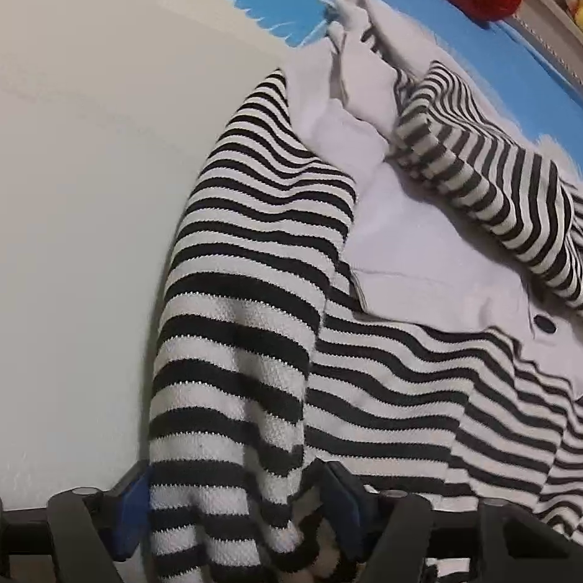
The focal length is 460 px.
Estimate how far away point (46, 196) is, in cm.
18.6
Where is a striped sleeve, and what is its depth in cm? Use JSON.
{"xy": [267, 221], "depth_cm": 19.9}
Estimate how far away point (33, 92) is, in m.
0.199
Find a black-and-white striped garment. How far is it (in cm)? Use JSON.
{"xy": [274, 372], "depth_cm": 16.3}
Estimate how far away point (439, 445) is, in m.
0.206
